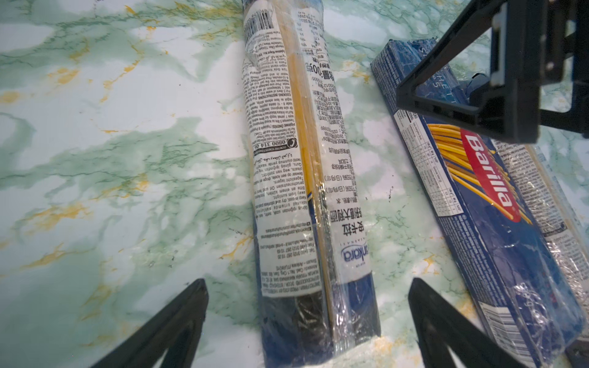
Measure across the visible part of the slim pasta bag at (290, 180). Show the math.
Real size ≈ 7.1 cm
Edges: (253, 184), (354, 174)
Size in pixels = √((354 - 253)² + (184 - 174)²) = 101 px
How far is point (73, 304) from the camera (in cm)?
11.6
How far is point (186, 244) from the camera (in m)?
0.138
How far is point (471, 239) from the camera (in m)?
0.165
